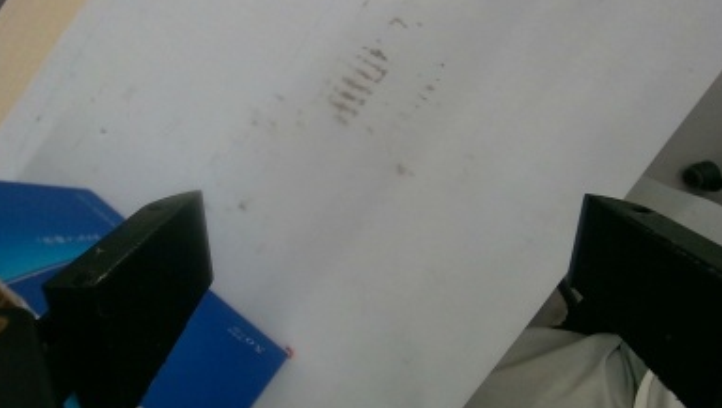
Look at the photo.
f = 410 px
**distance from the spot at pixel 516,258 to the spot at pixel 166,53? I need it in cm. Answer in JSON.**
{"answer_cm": 36.4}

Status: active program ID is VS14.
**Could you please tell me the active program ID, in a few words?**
It is VS14.

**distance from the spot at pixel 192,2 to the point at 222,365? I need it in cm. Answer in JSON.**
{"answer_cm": 31.8}

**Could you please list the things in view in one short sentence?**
A pale, smudged surface, blue printed items, a small dark round object, part of what looks like a person's clothing, and two black gripper fingers.

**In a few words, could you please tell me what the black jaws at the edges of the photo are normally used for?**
Gripping and holding objects.

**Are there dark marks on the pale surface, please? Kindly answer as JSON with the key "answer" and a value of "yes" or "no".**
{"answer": "yes"}

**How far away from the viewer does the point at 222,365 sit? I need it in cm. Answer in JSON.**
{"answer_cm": 28.4}

